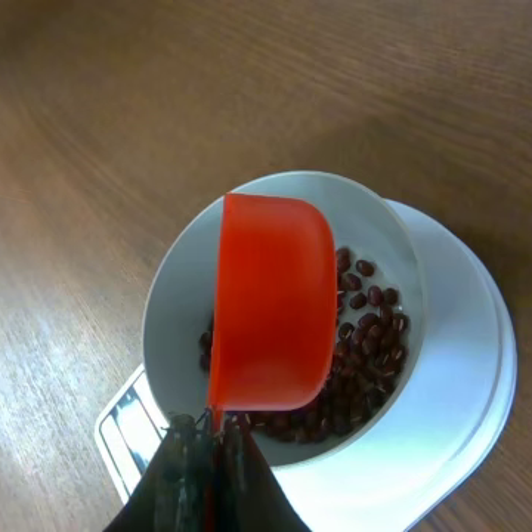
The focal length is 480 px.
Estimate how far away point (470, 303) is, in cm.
19.2
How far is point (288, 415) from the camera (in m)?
0.21
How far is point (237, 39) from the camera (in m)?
0.40
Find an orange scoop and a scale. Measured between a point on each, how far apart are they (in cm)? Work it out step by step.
Orange scoop: at (274, 312), depth ~ 9.8 cm
Scale: at (376, 485), depth ~ 18.8 cm
Difference in the image plane ~ 9.3 cm
Depth difference = 18.8 - 9.8 = 9.0 cm
Straight-line distance = sqrt(difference in the image plane**2 + depth difference**2) = sqrt(9.3**2 + 9.0**2) = 12.9 cm
